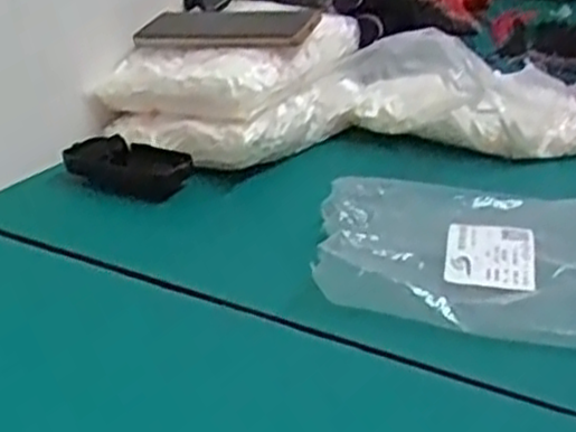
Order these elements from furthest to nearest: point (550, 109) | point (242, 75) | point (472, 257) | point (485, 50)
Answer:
point (485, 50) → point (550, 109) → point (242, 75) → point (472, 257)

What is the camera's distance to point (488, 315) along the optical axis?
1.702ft

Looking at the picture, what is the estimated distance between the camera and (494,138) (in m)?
0.78

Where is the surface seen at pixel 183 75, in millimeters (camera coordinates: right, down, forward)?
(-93, -126, 763)

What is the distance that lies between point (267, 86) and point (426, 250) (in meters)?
0.22

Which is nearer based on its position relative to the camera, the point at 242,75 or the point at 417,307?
the point at 417,307

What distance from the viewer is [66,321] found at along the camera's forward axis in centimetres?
58.4

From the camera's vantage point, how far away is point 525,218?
2.172 ft

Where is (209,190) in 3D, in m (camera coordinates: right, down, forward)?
(-0.070, -0.022, 0.756)

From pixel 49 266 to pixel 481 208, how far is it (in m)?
0.34

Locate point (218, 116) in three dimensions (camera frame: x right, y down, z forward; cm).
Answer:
(-6.0, -8.6, 73.5)

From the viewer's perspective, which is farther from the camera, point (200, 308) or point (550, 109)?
point (550, 109)

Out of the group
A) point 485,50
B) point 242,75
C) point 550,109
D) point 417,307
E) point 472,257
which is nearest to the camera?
point 417,307

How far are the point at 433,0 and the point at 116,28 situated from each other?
55.1cm

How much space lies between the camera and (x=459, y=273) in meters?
0.58

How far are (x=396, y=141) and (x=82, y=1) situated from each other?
1.085ft

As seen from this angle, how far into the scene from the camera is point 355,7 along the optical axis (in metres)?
1.07

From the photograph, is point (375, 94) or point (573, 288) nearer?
point (573, 288)

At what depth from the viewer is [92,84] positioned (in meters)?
0.80

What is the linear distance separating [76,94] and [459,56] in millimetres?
351

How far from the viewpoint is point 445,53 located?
2.395 feet

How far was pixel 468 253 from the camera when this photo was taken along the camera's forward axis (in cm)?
60.0

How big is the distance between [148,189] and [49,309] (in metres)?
0.18
